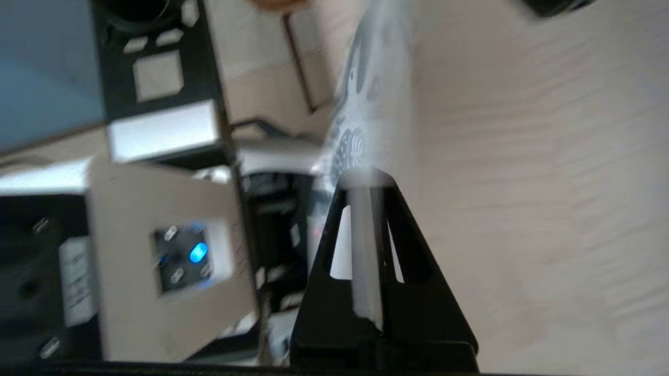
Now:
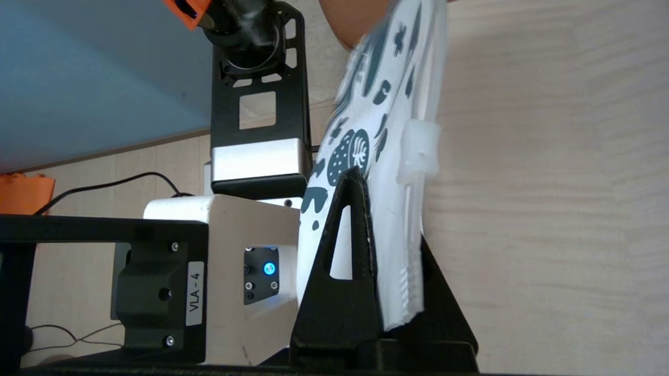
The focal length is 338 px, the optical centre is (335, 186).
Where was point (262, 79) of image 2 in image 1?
[157, 42]
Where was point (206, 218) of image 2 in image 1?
[80, 186]
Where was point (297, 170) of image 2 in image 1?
[213, 141]
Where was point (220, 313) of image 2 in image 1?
[121, 303]
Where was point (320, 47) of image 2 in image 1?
[231, 16]
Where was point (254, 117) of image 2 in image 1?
[155, 85]
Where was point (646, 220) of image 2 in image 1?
[572, 128]
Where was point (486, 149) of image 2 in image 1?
[412, 75]
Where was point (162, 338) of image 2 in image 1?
[35, 348]
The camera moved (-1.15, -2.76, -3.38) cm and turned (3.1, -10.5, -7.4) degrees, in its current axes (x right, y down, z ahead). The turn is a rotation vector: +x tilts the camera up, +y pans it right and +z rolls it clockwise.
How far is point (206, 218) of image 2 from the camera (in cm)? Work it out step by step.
In image 1: (80, 186)
Lens distortion: small
Without the rotation = (80, 186) rotated by (-3.1, 10.5, 7.4) degrees = (167, 178)
Shift in y = 178 - 218 = -40 px
Pixels from centre = 178 - 186 = -8 px
Depth = (focal length * move down - pixels from centre * move ahead) / shift = (338 * (-2.76) - (-8) * (-3.38)) / (-40) = (-932.88 - 27.04) / (-40) = -959.92 / (-40) = 24.0 cm
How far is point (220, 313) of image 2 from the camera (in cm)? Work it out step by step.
In image 1: (121, 303)
Lens distortion: small
Without the rotation = (121, 303) rotated by (-3.1, 10.5, 7.4) degrees = (184, 289)
Shift in x = 184 - 220 = -36 px
Pixels from centre = 184 - 335 = -151 px
Depth = (focal length * move right - pixels from centre * move ahead) / shift = (338 * (-1.15) - (-151) * (-3.38)) / (-36) = (-388.7 - 510.38) / (-36) = -899.08 / (-36) = 25.0 cm
